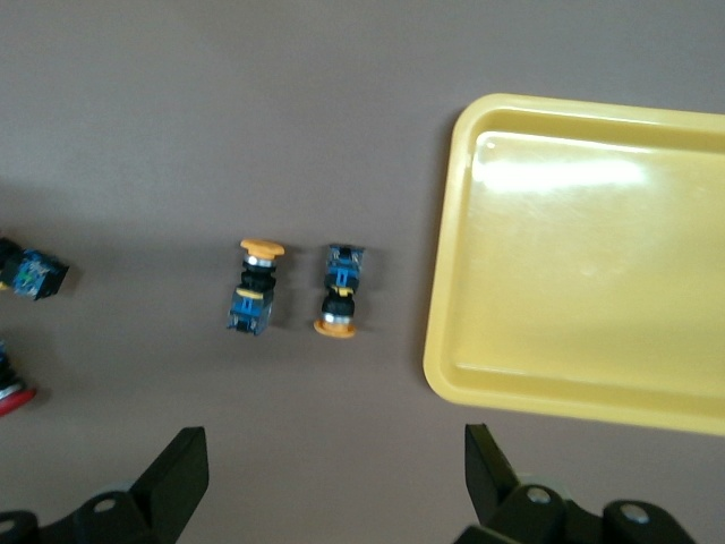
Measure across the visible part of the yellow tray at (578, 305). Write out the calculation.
True size: about 26.2 cm
Edges: (572, 416), (602, 104)
Size in the image = sqrt((602 - 572)^2 + (416 - 104)^2) = 313 px
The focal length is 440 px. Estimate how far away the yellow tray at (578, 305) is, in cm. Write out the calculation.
Distance = focal length * true size / size in the image = 440 * 26.2 / 313 = 36.8 cm
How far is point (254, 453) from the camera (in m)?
0.436
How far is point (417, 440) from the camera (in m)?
0.424
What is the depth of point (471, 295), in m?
0.401
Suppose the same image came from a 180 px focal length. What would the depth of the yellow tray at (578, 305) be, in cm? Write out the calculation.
Distance = focal length * true size / size in the image = 180 * 26.2 / 313 = 15.1 cm
